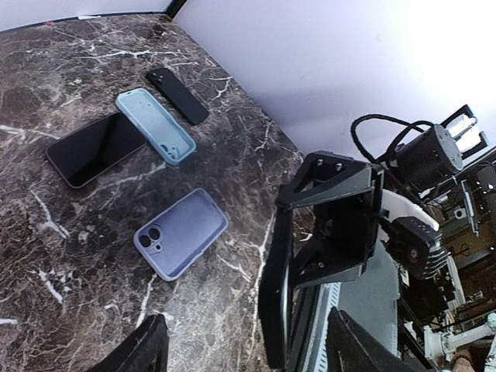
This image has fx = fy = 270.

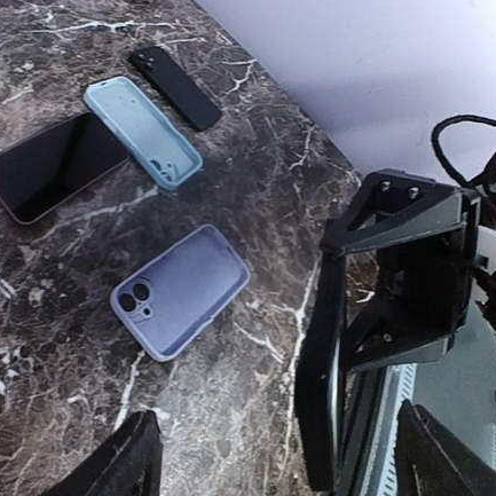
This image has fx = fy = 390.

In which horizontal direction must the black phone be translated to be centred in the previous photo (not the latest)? right
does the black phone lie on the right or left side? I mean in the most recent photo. left
